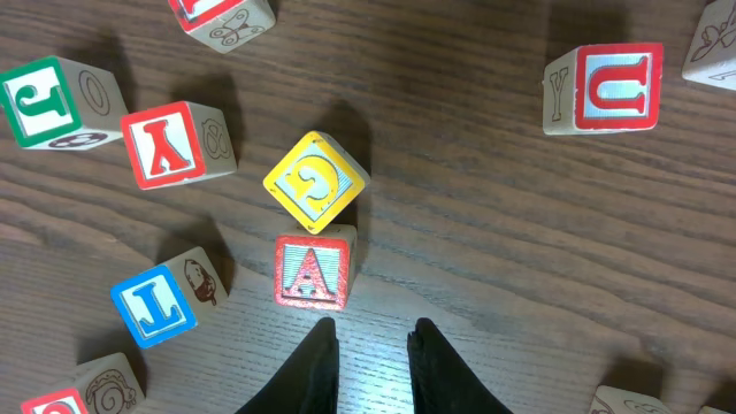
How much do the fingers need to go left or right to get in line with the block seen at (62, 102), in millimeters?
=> left 122 millimeters
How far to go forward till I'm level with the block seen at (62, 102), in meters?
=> about 0.080 meters
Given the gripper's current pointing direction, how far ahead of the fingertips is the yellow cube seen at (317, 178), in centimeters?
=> about 6.4 centimeters
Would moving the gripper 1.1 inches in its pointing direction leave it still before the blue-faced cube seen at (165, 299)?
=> yes
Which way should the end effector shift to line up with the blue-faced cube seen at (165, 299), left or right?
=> left
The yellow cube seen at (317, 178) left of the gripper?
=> yes
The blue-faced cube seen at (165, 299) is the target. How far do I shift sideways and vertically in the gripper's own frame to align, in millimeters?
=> left 86 millimeters; down 32 millimeters
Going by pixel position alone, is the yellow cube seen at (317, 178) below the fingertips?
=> no
